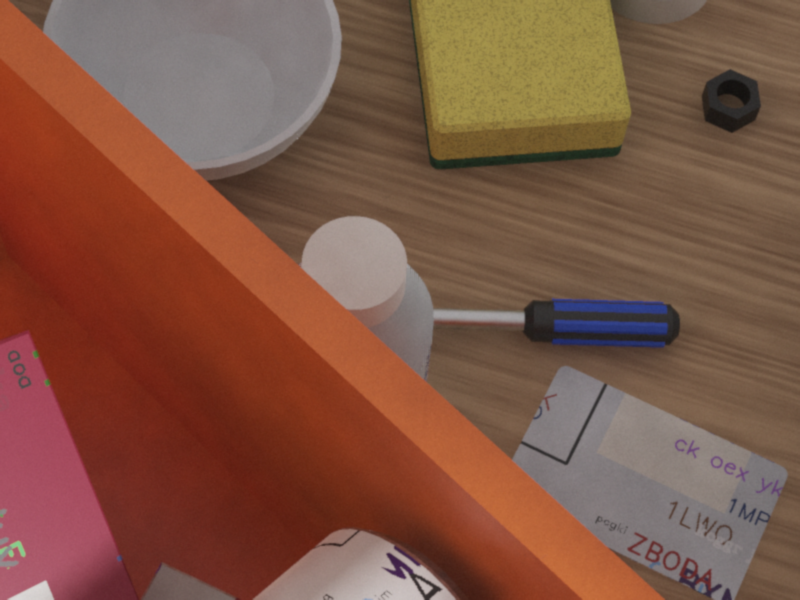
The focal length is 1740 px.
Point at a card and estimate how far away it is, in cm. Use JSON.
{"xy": [651, 483], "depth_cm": 59.1}
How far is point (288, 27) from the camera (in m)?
0.651
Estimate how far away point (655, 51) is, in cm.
67.0
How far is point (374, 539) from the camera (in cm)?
44.7
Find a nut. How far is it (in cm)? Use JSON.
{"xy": [734, 88], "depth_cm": 65.8}
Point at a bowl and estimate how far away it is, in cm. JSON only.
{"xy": [208, 70], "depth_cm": 65.5}
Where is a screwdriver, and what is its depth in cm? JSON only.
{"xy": [574, 322], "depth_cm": 60.1}
